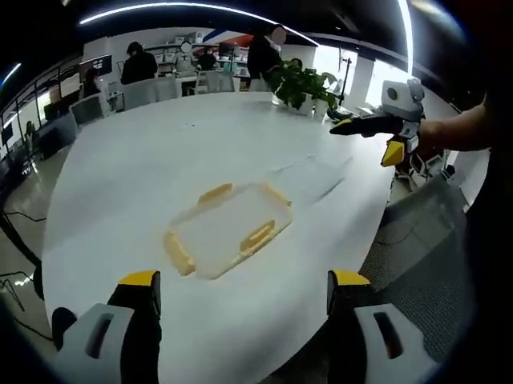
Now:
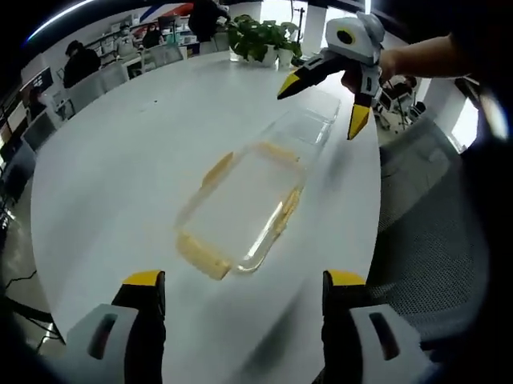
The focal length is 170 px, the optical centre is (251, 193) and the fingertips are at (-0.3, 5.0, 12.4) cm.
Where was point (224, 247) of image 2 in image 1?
[198, 253]
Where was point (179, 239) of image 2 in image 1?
[168, 236]
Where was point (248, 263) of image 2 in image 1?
[212, 271]
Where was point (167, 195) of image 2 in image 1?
[171, 202]
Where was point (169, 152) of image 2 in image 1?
[188, 170]
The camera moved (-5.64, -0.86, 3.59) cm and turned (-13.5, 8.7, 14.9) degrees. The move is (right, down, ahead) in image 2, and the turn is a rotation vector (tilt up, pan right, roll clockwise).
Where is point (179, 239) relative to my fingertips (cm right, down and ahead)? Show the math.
Match in image 1: (168, 236)
Lens distortion: too large to triangulate
Depth by eye ≈ 17.4 cm
Right of the camera ≈ -8.1 cm
Down from the camera ≈ 5.1 cm
Offset = (right, down, depth) - fingertips = (-8.1, 5.1, 17.4) - (-0.3, 5.0, 12.4) = (-7.8, 0.1, 5.0) cm
Between the fingers? no
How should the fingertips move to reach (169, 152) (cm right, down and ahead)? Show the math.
Match in image 1: (188, 170)
Lens distortion: too large to triangulate
Depth by eye ≈ 25.6 cm
Right of the camera ≈ -13.8 cm
Down from the camera ≈ -7.0 cm
Offset = (right, down, depth) - fingertips = (-13.8, -7.0, 25.6) - (-0.3, 5.0, 12.4) = (-13.5, -12.0, 13.2) cm
Between the fingers? no
